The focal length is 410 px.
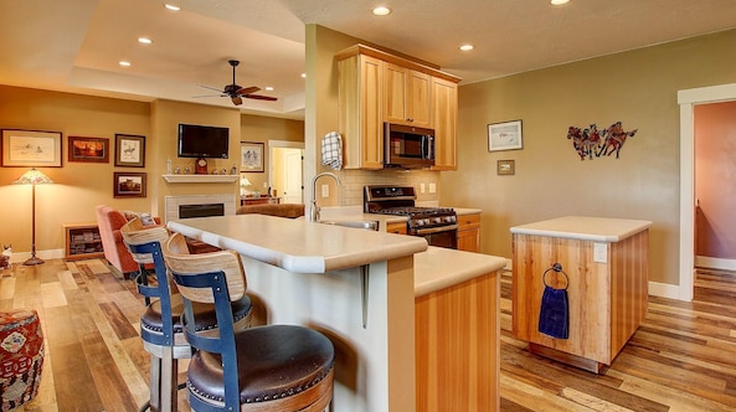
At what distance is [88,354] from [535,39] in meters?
4.62

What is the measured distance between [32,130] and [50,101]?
53cm

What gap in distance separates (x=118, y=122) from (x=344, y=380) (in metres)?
7.27

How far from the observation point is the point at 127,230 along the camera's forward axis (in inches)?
70.2

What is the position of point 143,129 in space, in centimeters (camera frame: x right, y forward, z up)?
(-399, 720, 136)

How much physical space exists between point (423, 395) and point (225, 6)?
3.15 meters

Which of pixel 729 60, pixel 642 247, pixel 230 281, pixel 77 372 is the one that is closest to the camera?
pixel 230 281

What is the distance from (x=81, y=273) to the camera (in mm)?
5304

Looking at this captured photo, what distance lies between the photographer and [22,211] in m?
6.12

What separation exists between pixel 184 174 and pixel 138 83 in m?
1.62

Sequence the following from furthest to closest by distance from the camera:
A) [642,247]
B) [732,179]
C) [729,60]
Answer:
[732,179]
[729,60]
[642,247]

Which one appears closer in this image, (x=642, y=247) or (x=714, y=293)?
(x=642, y=247)

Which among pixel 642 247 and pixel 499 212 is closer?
pixel 642 247

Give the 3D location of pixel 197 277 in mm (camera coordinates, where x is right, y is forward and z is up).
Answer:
(-438, 1046, -183)

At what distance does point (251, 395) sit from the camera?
3.40 feet

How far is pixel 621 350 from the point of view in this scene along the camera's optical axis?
2.85 m

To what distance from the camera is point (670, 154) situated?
13.5 ft

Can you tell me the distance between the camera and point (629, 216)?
4.38 metres

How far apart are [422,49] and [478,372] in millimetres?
3550

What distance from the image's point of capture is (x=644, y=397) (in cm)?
227

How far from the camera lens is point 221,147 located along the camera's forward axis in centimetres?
746

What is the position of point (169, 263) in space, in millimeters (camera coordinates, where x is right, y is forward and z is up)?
(-532, 1088, -154)

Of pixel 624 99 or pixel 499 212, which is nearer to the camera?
pixel 624 99
